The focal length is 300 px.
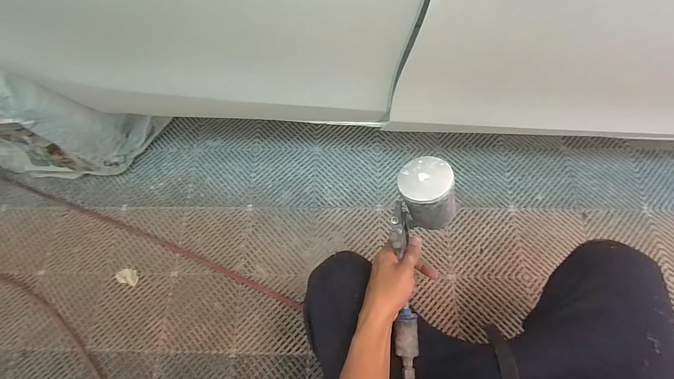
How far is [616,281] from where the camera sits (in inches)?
20.12

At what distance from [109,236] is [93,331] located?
26.0 centimetres

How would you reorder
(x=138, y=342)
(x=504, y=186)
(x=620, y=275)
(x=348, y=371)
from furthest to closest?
(x=504, y=186), (x=138, y=342), (x=620, y=275), (x=348, y=371)

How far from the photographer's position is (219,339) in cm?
80.5

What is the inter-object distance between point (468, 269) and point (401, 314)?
19.44 inches

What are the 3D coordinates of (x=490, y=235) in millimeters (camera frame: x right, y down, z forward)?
(455, 136, 894)

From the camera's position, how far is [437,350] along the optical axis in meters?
0.526

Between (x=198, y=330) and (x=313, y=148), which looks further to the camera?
(x=313, y=148)

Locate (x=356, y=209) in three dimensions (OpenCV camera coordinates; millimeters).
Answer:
(61, 61, 930)

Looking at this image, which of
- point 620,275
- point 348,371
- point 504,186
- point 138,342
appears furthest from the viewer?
point 504,186

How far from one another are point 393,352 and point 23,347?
0.992m

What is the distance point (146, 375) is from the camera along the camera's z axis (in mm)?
771

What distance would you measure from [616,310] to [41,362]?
129.7 centimetres

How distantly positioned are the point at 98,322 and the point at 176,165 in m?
0.490

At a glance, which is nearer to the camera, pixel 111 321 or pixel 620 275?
pixel 620 275

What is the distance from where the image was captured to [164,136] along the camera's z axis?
103.3cm

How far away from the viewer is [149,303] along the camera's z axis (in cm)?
85.3

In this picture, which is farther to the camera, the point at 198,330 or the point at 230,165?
the point at 230,165

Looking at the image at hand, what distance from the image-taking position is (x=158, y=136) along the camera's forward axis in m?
1.030

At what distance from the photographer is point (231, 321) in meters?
0.820

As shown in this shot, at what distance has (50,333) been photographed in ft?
2.683

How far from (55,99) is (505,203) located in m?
1.214

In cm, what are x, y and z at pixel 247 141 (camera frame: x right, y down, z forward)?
(-30.4, -16.2, 102.3)
